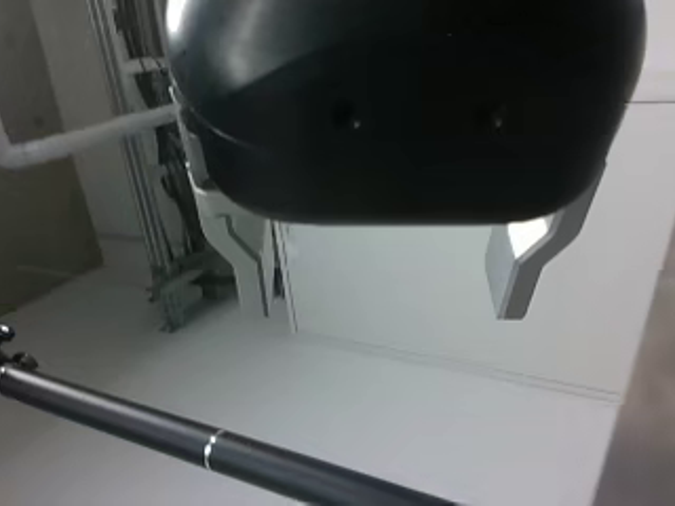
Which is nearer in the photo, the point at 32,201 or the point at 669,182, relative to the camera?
the point at 669,182

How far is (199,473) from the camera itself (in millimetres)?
1396

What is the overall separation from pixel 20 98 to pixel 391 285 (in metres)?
1.668

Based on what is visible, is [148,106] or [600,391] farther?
[148,106]

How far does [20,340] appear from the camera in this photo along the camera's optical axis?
2.129 metres

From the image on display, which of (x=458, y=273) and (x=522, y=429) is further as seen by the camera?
(x=458, y=273)

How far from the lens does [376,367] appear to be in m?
1.712

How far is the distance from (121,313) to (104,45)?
2.907ft

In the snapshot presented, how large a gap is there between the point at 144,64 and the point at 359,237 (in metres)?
0.878

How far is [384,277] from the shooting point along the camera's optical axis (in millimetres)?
1652

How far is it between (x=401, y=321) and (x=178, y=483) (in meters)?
0.680

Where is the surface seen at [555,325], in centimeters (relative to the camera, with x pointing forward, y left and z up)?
(145.5, -49.6, -16.6)

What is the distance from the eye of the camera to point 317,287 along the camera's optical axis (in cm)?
179.5

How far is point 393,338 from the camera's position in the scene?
5.639ft

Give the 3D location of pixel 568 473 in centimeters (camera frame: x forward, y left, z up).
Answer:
(127.4, -46.2, -44.1)

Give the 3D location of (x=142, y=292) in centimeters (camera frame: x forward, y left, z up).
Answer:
(237.3, 72.3, -14.5)

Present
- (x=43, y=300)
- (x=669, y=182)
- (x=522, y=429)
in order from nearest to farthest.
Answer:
(x=669, y=182)
(x=522, y=429)
(x=43, y=300)

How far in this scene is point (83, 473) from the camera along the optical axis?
1.425 metres

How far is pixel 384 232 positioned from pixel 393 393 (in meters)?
0.402

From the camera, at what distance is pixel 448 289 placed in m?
1.565

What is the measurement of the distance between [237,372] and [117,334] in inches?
21.37

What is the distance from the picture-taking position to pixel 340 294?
5.772 feet

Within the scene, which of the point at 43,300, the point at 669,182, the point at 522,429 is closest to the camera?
the point at 669,182
